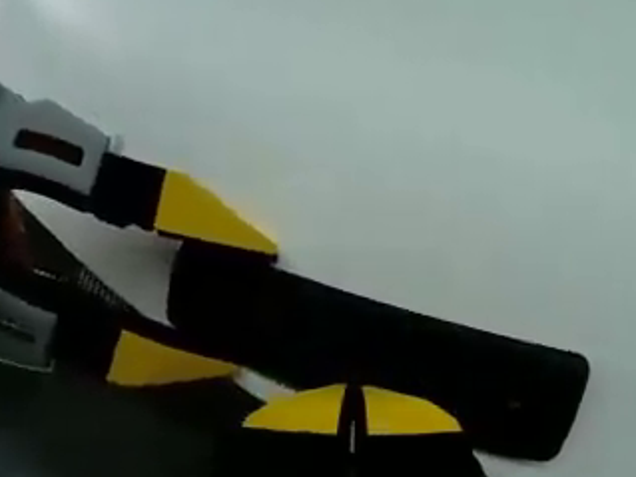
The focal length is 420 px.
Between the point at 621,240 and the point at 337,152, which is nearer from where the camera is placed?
the point at 621,240

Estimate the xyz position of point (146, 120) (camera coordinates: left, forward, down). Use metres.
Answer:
(0.095, 0.210, -0.061)

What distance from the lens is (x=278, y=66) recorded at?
0.185 metres

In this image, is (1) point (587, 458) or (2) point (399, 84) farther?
(2) point (399, 84)

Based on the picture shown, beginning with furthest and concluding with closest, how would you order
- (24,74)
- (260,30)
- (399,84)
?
(24,74)
(260,30)
(399,84)

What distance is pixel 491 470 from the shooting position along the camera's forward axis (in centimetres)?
12.0

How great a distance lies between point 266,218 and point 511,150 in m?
0.100

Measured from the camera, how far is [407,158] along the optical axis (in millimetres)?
155

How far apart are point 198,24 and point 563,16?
194 mm

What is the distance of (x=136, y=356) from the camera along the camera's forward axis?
0.450ft

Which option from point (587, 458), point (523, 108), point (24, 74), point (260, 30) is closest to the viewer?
point (587, 458)

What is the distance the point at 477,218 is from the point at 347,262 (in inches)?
1.96

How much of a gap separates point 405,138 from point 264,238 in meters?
0.066

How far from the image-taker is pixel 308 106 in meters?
0.175

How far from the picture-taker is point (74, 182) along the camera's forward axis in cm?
12.6

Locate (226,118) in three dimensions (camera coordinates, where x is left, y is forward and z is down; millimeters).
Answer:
(44, 190, -55)

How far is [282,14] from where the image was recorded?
0.192 m

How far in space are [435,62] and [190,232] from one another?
11.8 cm

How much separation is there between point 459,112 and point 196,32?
0.511 ft

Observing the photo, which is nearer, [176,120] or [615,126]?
[615,126]

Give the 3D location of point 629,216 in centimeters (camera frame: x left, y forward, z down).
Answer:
(-11.0, 12.0, -0.4)

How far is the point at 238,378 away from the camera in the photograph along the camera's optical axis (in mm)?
153

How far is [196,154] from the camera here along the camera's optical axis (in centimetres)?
19.2
